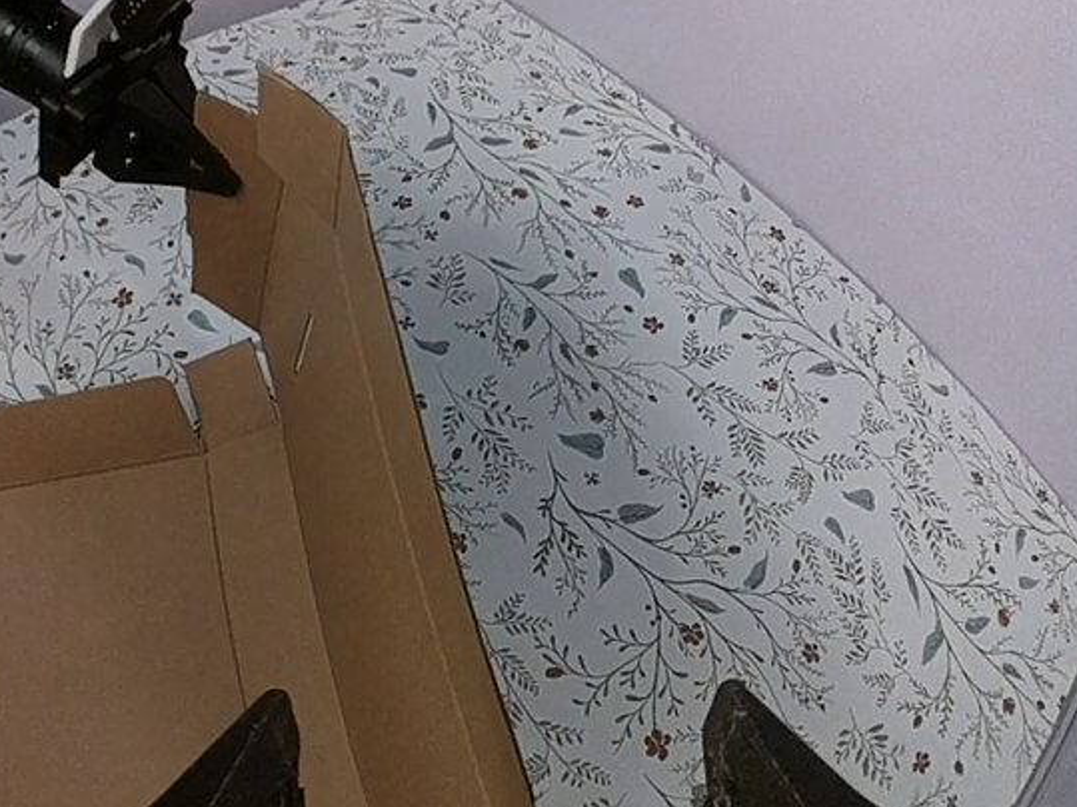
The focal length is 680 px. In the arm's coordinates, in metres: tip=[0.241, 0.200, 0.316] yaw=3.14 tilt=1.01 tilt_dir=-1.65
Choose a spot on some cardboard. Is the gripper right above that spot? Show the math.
Cardboard: pixel (122, 574)
Going straight down, the gripper lands at: (438, 753)
Offset right in the picture ≈ -0.199 m
Offset up in the picture ≈ 0.093 m
Picture right, in the arm's axes = (cos(yaw), sin(yaw)) = (cos(3.14), sin(3.14)) = (-1.000, 0.002)
Picture up, in the arm's axes = (-sin(yaw), cos(yaw)) = (-0.002, -1.000)
Move = offset right × picture right + offset up × picture up = -0.199 × (-1.000, 0.002) + 0.093 × (-0.002, -1.000) = (0.199, -0.093) m
Goal = tip + move = (0.241, 0.200) + (0.199, -0.093) = (0.440, 0.107) m
Distance to move = √(0.199² + (-0.093)²) = 0.220 m
Lined up (within 0.02 m)? 0.220 ≥ 0.02, so no
